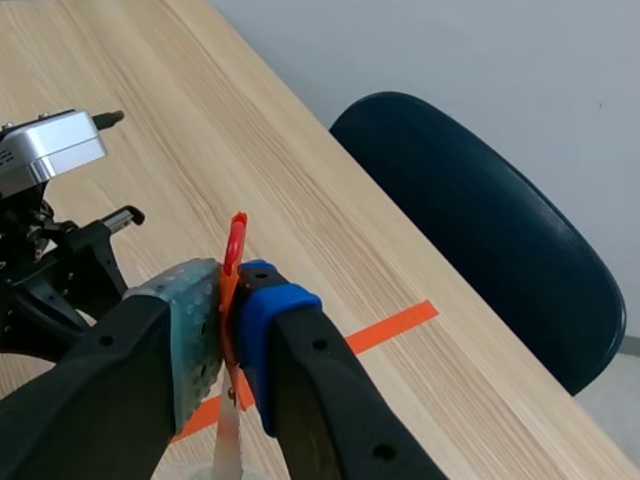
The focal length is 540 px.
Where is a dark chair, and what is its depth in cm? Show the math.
Position in the image: (493, 244)
Opposite edges: (373, 93), (613, 355)
Size in pixels = sqrt((613 - 373)^2 + (355 - 93)^2) = 355 px
Physical size: about 40.5 cm
Distance from the camera = focal length * physical size / size in pixels = 540 * 40.5 / 355 = 61.6 cm
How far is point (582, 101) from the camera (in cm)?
96.3
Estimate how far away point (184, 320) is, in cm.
11.0
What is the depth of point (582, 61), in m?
0.909
